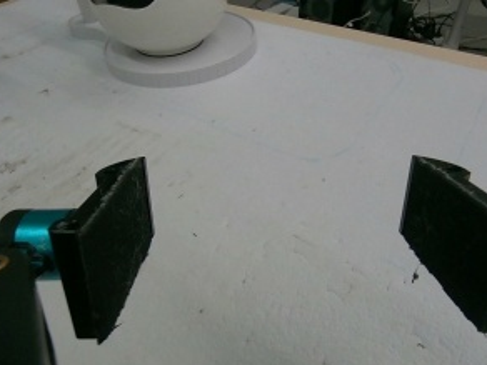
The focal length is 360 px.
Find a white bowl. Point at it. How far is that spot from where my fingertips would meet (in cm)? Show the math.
Where the fingertips would meet: at (276, 220), depth: about 11.2 cm
White bowl: at (164, 29), depth: about 32.8 cm
Ahead = object depth - fingertip depth = 32.8 - 11.2 = 21.6 cm
Right of the fingertips: about -8.5 cm
Down from the fingertips: about -16.2 cm
Distance = sqrt(ahead^2 + right^2 + down^2) = sqrt(21.6^2 + (-8.5)^2 + (-16.2)^2) = 28.3 cm
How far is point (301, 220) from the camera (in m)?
0.22
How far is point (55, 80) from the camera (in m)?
0.38
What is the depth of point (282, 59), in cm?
37.3
